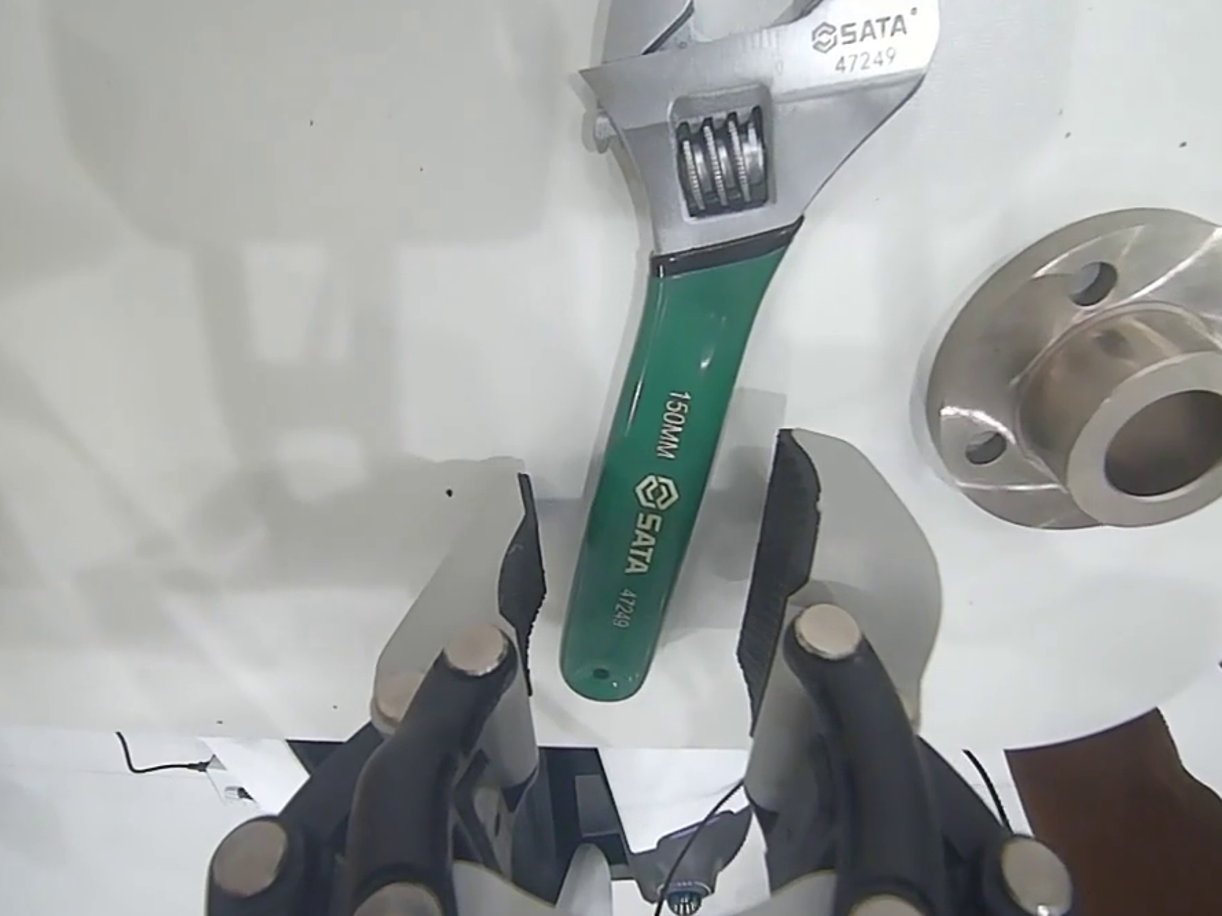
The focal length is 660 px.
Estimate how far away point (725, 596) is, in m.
0.146
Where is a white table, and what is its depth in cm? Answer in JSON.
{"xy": [214, 199], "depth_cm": 10.2}
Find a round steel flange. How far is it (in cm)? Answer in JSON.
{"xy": [1195, 264], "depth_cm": 9.0}
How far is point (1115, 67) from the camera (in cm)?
8.3
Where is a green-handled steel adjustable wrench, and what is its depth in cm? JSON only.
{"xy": [709, 272], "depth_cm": 9.6}
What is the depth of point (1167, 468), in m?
0.095
